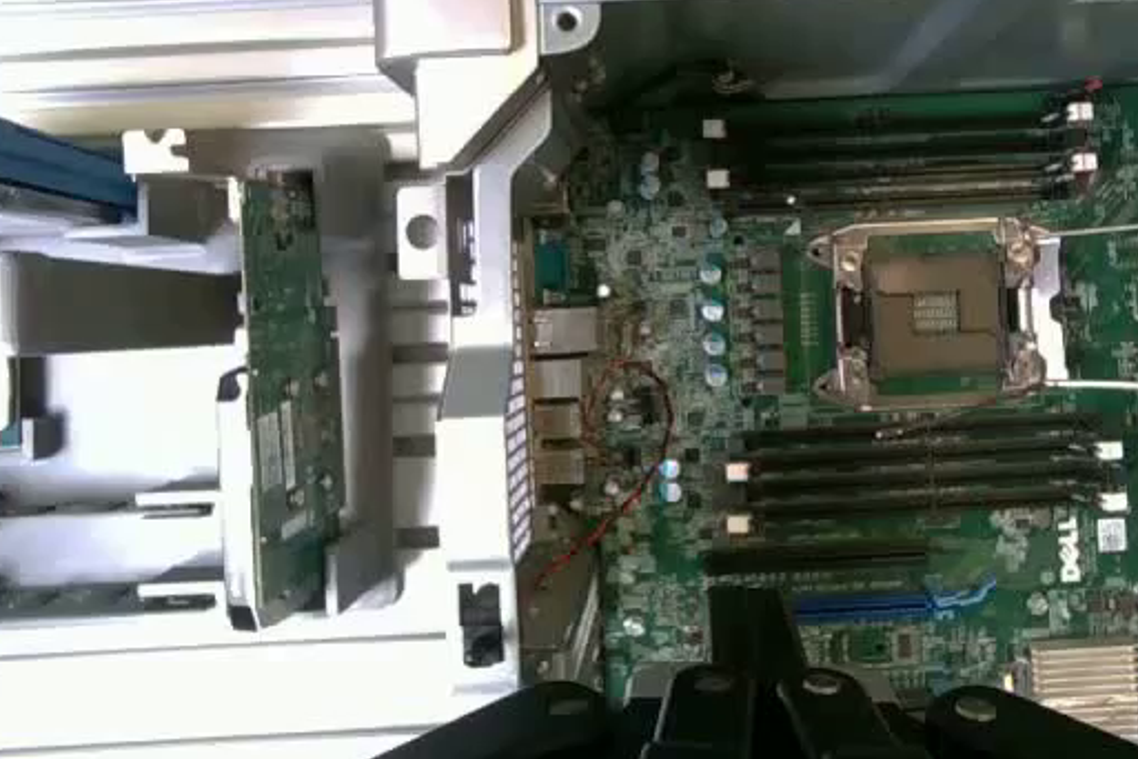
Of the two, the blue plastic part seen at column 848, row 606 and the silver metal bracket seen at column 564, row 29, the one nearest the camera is the silver metal bracket.
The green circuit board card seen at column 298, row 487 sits 323 millimeters from the camera.
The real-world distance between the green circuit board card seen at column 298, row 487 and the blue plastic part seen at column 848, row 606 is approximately 218 millimeters.
